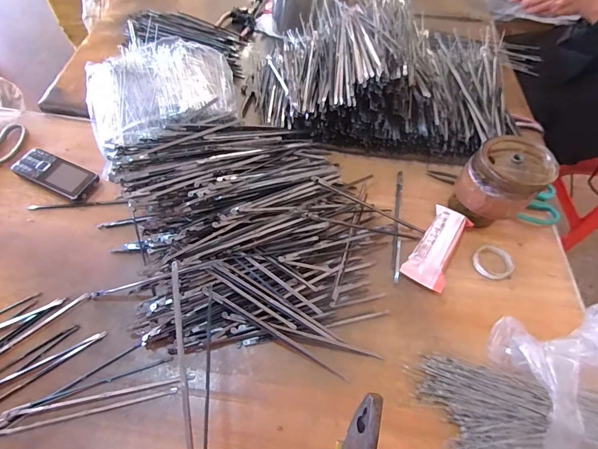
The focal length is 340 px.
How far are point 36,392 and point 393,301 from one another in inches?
16.35

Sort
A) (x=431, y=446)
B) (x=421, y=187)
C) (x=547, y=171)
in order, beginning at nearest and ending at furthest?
(x=431, y=446)
(x=547, y=171)
(x=421, y=187)

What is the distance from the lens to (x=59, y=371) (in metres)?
0.34

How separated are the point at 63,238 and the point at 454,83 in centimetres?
64.8

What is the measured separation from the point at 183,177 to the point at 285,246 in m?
0.15

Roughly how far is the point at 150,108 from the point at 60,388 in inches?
14.73

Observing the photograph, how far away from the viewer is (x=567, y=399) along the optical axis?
340 mm

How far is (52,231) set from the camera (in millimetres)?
420

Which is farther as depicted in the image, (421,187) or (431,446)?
(421,187)

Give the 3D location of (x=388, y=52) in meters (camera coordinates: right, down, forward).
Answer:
(0.116, -0.229, 0.469)

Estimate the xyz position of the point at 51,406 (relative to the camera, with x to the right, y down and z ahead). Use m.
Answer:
(-0.255, 0.187, 0.320)

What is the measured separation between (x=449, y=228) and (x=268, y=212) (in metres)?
0.25

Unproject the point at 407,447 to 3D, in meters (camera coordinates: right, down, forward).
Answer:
(0.109, 0.227, 0.361)

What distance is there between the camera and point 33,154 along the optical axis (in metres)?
0.46

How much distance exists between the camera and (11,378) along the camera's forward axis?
327 mm

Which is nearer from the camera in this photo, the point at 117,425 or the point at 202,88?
the point at 117,425

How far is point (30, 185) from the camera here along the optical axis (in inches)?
17.66

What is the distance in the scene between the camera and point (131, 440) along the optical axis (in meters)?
0.32

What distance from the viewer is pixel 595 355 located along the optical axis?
1.183 ft

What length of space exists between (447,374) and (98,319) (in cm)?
40.1

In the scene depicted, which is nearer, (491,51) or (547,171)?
(547,171)

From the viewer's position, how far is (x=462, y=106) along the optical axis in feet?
1.86

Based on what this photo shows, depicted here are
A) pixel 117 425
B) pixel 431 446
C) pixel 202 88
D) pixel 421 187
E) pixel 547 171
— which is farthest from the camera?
pixel 421 187
